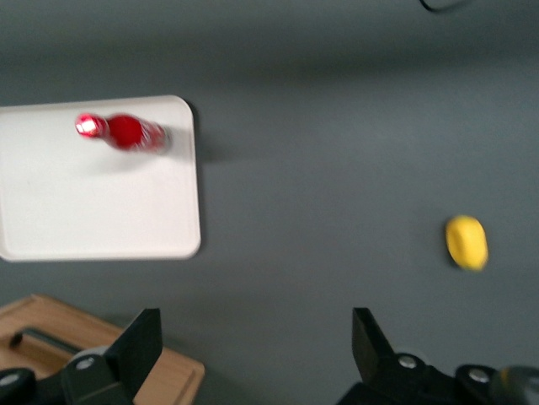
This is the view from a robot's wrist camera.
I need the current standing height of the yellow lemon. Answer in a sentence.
The yellow lemon rises 42 millimetres from the table.
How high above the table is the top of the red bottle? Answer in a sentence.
The top of the red bottle is 186 millimetres above the table.
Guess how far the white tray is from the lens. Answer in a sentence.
The white tray has a depth from the camera of 564 millimetres.
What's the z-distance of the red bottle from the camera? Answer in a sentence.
Along the camera's viewing axis, the red bottle is 403 millimetres out.
